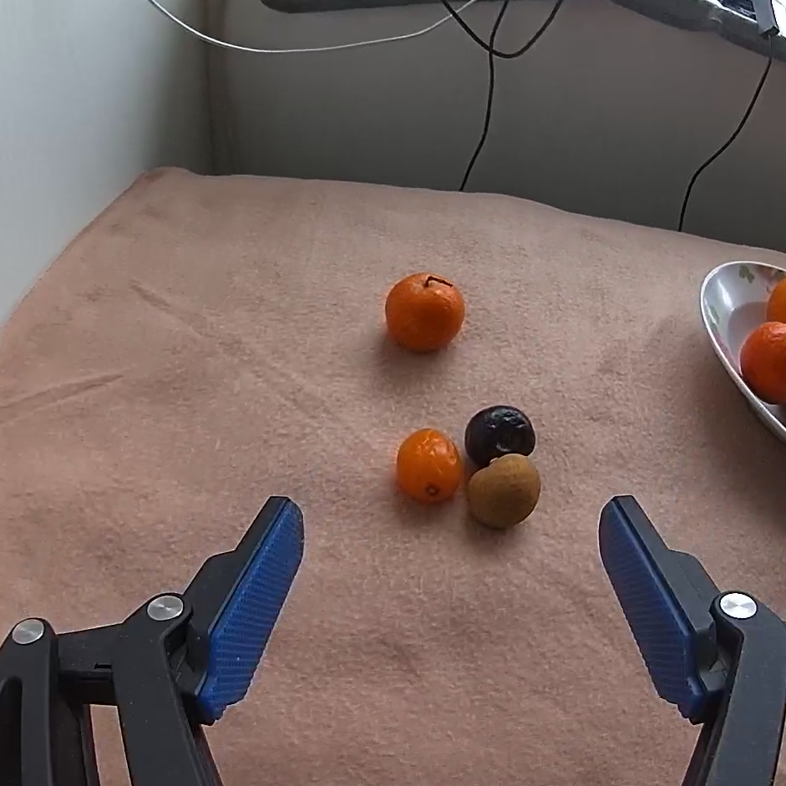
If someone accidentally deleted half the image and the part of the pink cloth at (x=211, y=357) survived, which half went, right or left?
Right

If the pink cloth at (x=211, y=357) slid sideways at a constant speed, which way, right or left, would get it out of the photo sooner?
Left

